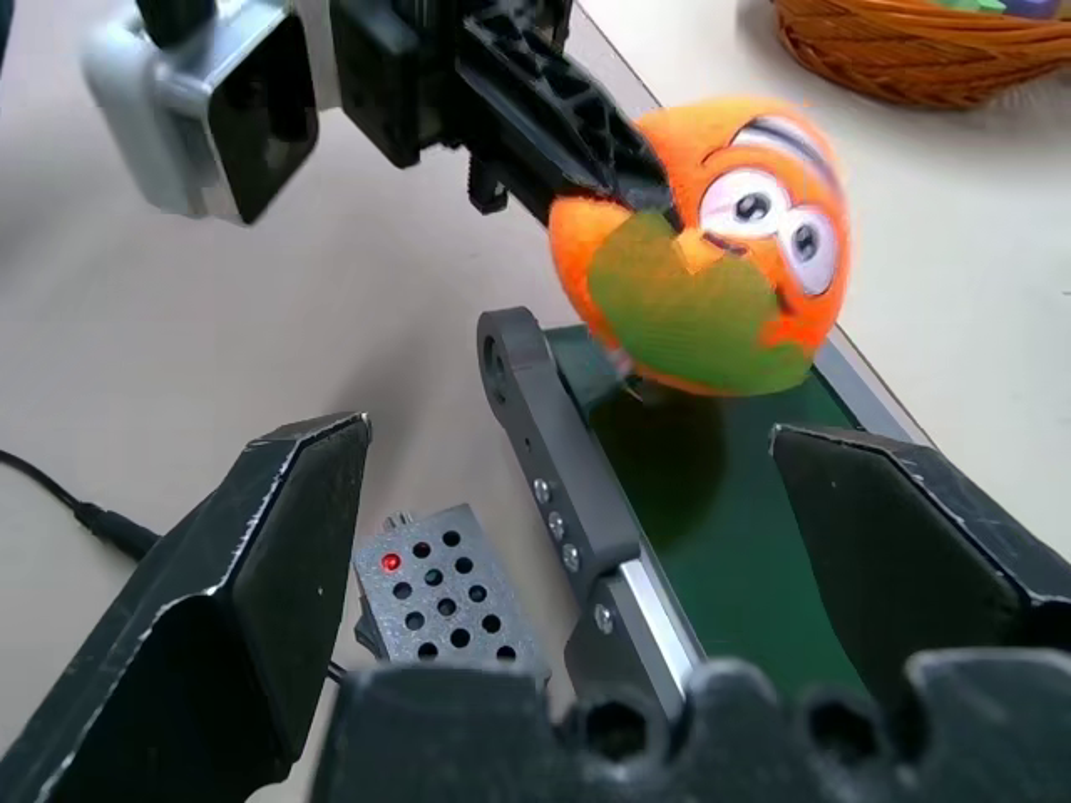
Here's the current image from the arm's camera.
<question>Work out how far the toy at (723, 305) is from the camera's viewpoint. Use cm.</question>
<answer>roughly 14.4 cm</answer>
<question>The toy at (723, 305) width, in cm?</question>
<answer>roughly 7.0 cm</answer>
